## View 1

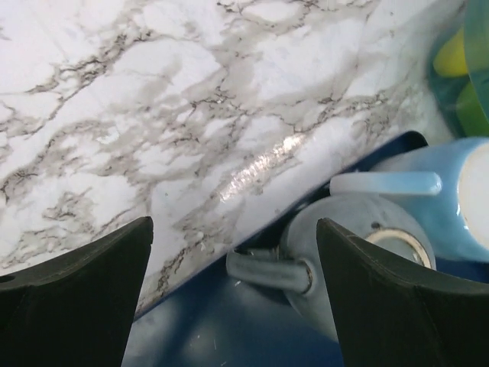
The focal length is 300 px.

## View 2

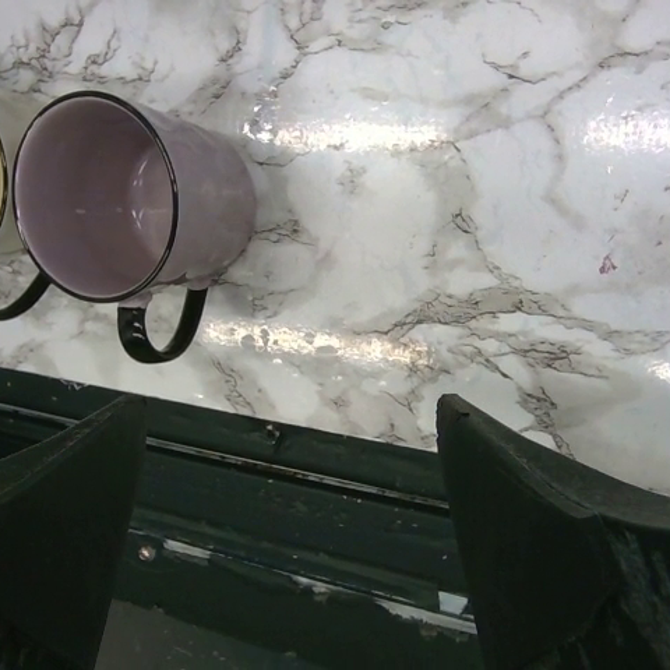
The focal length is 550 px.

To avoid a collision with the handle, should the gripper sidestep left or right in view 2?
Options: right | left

right

